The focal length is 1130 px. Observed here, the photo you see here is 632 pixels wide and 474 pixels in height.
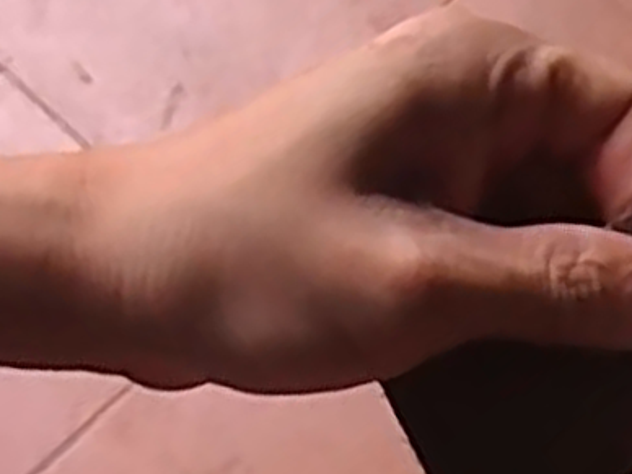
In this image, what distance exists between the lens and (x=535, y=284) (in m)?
0.210

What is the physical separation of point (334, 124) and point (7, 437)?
63.5 centimetres

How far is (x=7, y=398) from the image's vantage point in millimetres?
810

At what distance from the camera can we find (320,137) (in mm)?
211

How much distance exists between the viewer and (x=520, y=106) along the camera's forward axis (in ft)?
0.736

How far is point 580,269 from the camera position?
8.43 inches

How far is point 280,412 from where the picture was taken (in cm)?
75.8

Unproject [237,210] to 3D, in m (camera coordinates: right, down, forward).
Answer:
(-0.014, -0.005, 0.208)

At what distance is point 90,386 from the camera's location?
0.797 m

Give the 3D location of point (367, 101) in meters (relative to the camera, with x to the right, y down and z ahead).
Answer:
(0.010, -0.026, 0.213)

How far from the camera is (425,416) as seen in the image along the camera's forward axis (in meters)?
0.230

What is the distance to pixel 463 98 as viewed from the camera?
0.718ft

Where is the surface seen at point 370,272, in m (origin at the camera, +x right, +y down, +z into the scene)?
(0.010, 0.006, 0.201)
